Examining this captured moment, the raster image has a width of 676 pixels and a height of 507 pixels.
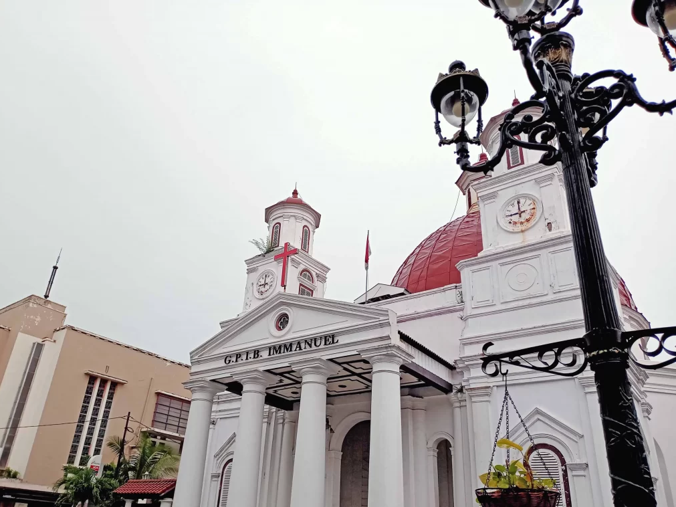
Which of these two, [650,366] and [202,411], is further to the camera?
[202,411]

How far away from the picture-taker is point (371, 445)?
1196 cm

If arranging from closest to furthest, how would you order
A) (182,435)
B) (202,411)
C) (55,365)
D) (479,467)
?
(479,467)
(202,411)
(55,365)
(182,435)

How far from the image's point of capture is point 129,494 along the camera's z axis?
697 inches

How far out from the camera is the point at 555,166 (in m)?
15.9

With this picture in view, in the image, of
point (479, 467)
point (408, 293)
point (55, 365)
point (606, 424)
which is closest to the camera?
point (606, 424)

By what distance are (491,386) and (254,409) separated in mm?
6456

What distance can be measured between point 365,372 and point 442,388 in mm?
2185

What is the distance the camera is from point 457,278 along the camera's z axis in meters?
19.5

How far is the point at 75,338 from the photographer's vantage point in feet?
91.6

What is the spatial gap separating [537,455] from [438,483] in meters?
4.60

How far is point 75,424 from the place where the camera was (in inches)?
1052

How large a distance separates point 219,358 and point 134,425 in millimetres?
16792

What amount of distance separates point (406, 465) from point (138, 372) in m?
20.6

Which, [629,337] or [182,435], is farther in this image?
[182,435]

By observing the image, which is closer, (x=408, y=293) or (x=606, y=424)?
(x=606, y=424)

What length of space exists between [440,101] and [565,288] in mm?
10557

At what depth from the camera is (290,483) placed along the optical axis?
16948 mm

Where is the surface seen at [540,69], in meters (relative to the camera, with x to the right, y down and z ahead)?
(1.67, -1.51, 4.34)

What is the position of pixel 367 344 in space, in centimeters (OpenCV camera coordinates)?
(72, 222, 1294)

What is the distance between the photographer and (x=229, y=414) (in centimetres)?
1966

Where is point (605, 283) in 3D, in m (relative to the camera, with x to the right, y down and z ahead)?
(1.89, 0.21, 3.73)

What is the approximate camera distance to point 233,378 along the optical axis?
15.2 m
